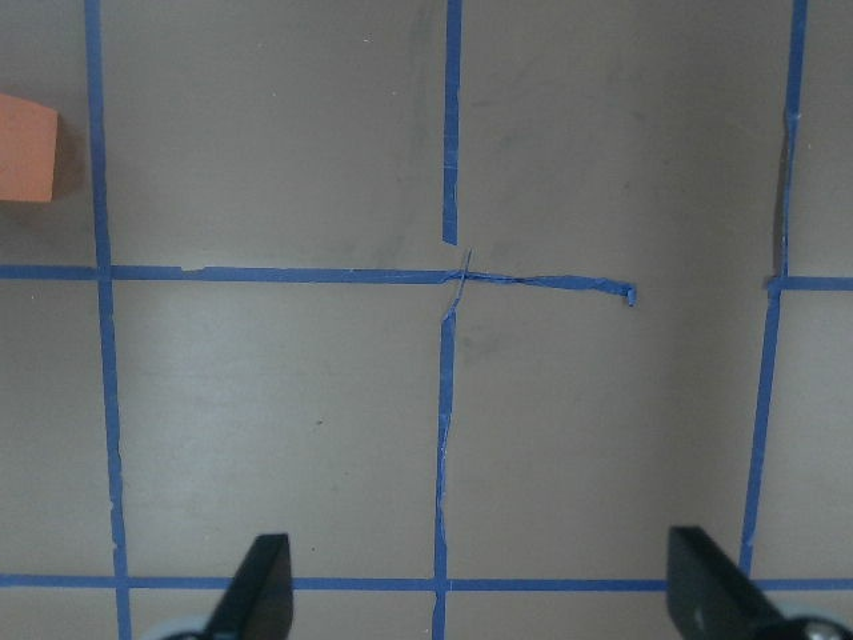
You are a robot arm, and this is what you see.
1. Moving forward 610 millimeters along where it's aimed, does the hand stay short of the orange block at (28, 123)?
No.
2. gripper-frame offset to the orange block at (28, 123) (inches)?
10.5 inches left; 6.3 inches up; 9.6 inches forward.
